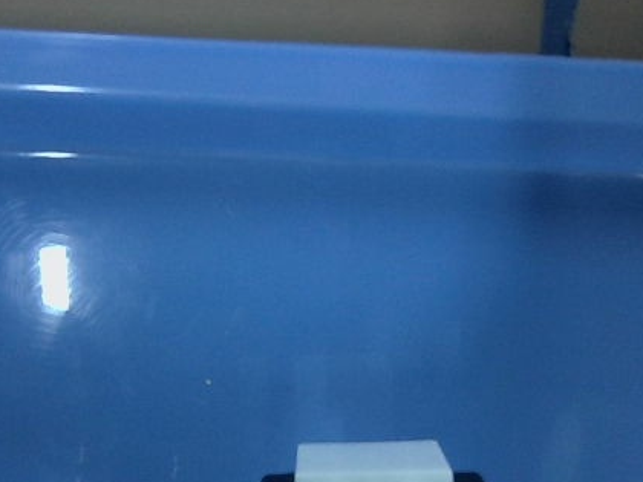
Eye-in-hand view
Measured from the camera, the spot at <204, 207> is 7 inches away.
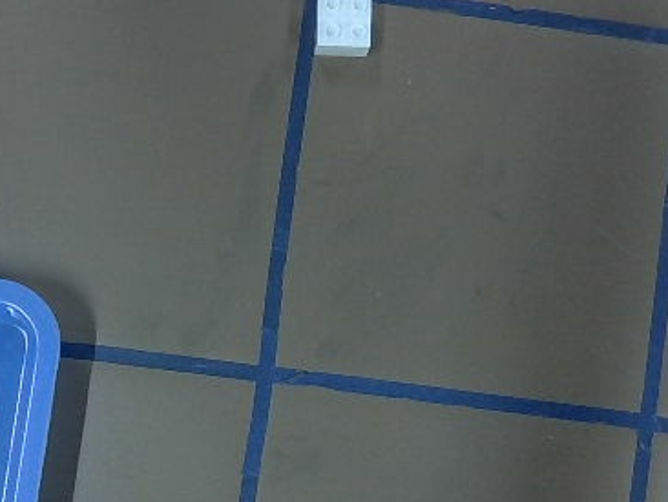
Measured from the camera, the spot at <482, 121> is 21 inches away.
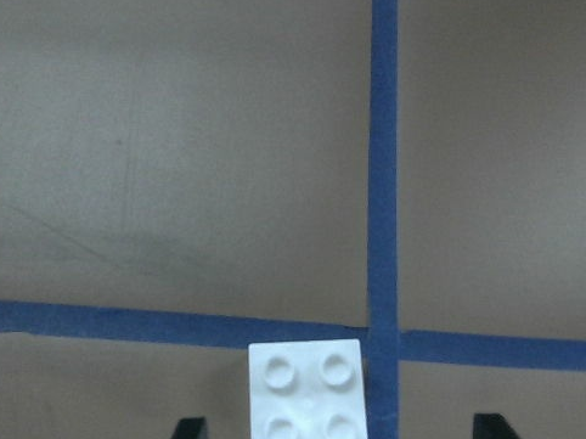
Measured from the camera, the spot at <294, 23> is 9 inches away.
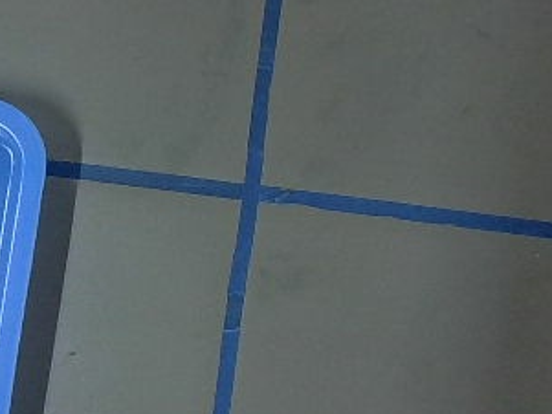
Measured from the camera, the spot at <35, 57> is 20 inches away.
